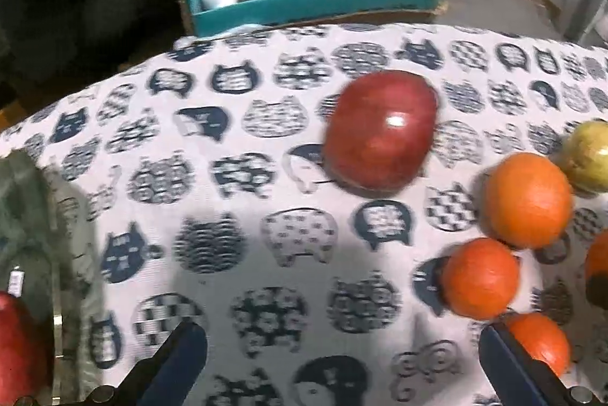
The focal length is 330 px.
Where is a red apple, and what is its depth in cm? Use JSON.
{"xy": [377, 145], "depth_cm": 15.5}
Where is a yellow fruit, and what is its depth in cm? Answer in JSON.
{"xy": [595, 160], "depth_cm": 18.5}
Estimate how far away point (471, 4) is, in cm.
96.9
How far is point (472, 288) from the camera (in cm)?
15.4
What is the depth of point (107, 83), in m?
0.207
